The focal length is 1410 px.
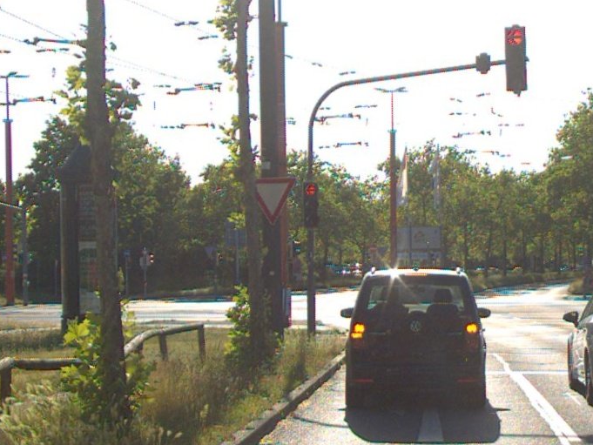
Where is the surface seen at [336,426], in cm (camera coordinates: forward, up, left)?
(1479, -205, -42)

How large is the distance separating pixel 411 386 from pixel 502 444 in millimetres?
3590

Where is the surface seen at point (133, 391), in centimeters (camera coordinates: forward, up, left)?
(1216, -138, 138)

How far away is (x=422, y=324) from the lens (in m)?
16.6

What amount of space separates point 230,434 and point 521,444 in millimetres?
2733

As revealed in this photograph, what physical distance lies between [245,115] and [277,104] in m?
28.1

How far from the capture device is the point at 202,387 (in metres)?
14.5

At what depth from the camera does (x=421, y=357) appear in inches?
648

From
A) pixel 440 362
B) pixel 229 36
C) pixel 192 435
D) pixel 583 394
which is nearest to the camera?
pixel 192 435

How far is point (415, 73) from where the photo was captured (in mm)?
26246

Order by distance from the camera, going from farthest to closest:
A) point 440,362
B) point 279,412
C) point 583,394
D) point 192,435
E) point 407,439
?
point 583,394
point 440,362
point 279,412
point 407,439
point 192,435

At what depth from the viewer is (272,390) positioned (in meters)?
17.2

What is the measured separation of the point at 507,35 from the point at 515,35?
7.2 inches

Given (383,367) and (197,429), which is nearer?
(197,429)

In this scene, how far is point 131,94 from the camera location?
12520 millimetres

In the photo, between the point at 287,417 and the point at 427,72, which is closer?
the point at 287,417

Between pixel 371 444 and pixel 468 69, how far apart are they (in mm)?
13986

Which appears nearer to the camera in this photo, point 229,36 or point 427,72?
point 229,36

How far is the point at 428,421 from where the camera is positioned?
597 inches

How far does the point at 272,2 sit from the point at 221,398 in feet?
32.0

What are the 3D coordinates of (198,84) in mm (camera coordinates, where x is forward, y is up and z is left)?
(36446, 3339, 2458)

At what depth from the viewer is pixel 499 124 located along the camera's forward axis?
47122mm

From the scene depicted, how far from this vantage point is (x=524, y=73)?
83.0ft
